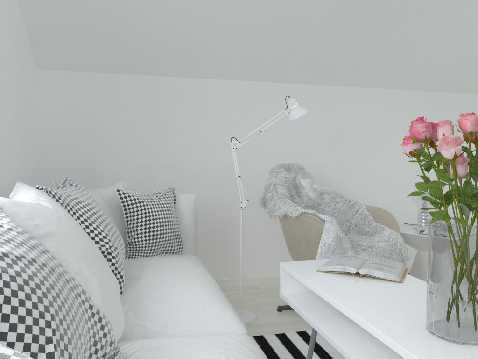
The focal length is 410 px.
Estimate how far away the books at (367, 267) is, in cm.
177.3
